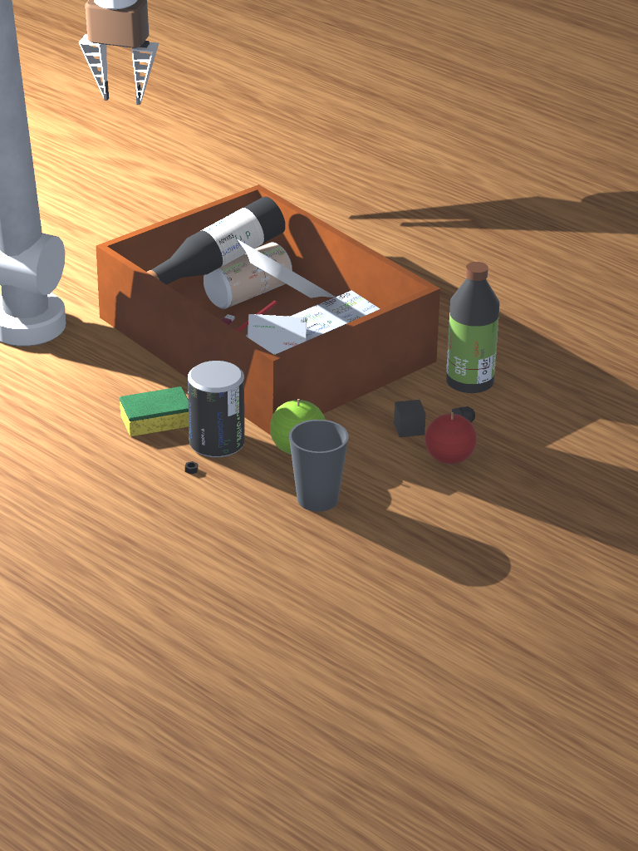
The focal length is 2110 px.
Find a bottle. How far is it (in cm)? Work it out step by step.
Location: (473, 332)
Endpoints: (469, 392), (477, 261)
Apparent span = sqrt((477 - 469)^2 + (392 - 261)^2) = 131 px
Real span: about 18.8 cm
Depth = focal length * real span / apparent span = 2110 * 18.8 / 131 = 302.8 cm
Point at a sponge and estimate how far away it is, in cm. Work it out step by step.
Location: (154, 411)
Endpoints: (121, 417), (188, 406)
Apparent span = sqrt((188 - 121)^2 + (417 - 406)^2) = 68 px
Real span: about 9.0 cm
Depth = focal length * real span / apparent span = 2110 * 9.0 / 68 = 279.3 cm
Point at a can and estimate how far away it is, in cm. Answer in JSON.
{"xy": [244, 277], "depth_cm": 307.3}
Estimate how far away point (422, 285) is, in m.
2.935
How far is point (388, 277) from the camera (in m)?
2.990
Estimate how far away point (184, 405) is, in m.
2.833
